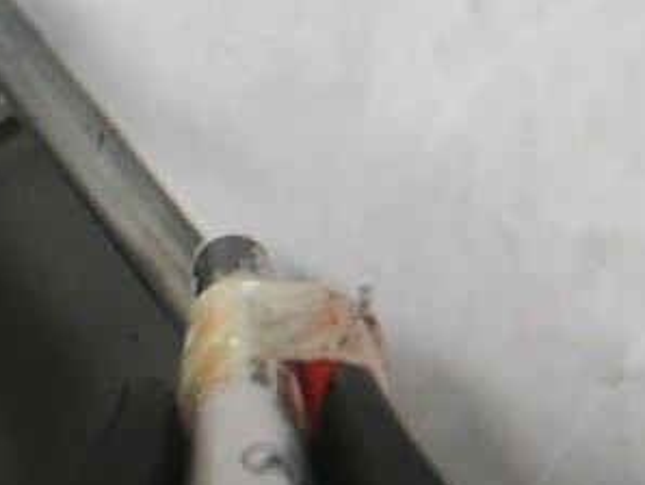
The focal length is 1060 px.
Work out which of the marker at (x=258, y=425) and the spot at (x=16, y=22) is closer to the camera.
Of the two, the marker at (x=258, y=425) and the spot at (x=16, y=22), the one nearest the camera is the marker at (x=258, y=425).

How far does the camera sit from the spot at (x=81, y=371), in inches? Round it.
From the viewpoint of this photo, the spot at (x=81, y=371) is 49 in away.

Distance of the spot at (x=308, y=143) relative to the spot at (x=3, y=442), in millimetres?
Going straight from the spot at (x=3, y=442) to the spot at (x=308, y=143) covers 1093 mm.

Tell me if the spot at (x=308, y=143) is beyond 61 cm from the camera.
no

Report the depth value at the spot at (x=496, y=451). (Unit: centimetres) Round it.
The spot at (x=496, y=451) sits 24 cm from the camera.

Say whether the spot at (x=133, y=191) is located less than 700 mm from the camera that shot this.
yes

